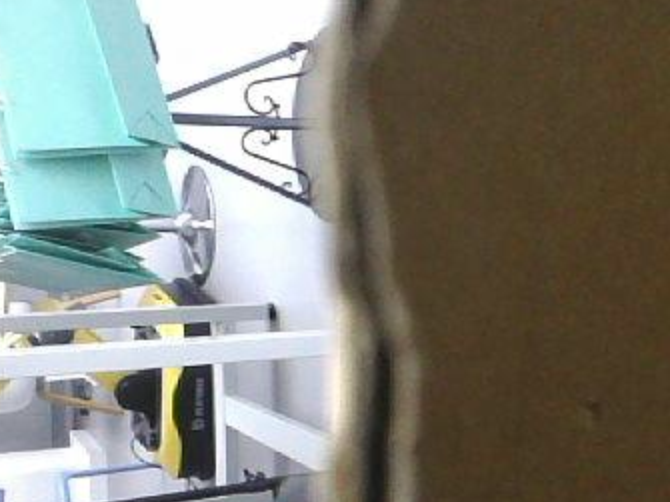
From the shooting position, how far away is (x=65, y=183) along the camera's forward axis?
82.16 inches

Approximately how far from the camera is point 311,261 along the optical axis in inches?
117.10

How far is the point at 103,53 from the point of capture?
213.9cm

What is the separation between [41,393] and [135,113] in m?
4.26

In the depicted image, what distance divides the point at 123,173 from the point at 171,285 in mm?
2062

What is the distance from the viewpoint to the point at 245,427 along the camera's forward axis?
3.17m

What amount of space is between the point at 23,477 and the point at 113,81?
3.74 metres

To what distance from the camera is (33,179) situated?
205.1 centimetres

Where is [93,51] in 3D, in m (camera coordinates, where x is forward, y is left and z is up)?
(2.141, 0.516, 0.427)

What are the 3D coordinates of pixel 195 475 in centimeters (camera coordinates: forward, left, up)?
(357.5, 50.9, -81.7)

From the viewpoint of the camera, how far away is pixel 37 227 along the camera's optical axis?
6.743 ft

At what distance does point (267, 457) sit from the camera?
313.4 centimetres

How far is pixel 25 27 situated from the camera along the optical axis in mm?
2092

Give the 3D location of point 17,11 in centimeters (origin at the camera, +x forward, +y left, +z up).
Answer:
(209.4, 66.0, 49.8)

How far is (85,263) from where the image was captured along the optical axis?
226.4 cm
